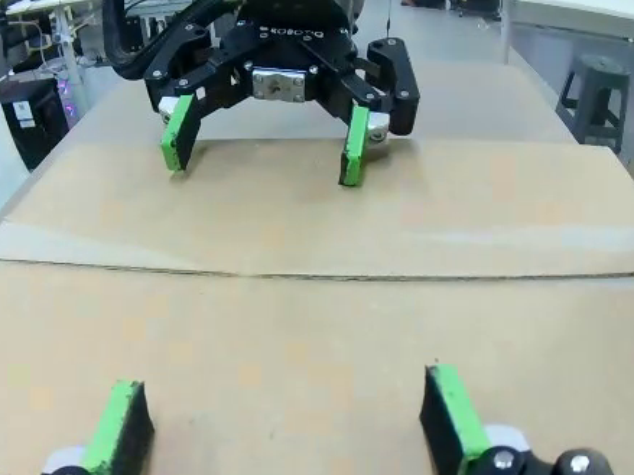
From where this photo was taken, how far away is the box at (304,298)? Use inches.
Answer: approx. 7.8 inches
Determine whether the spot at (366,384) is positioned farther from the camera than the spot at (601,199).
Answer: no
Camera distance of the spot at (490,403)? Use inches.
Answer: approx. 6.2 inches
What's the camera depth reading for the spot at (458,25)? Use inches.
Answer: approx. 145.0 inches
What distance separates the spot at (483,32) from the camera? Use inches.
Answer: approx. 138.7 inches
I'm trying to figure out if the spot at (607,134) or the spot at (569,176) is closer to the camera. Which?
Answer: the spot at (569,176)
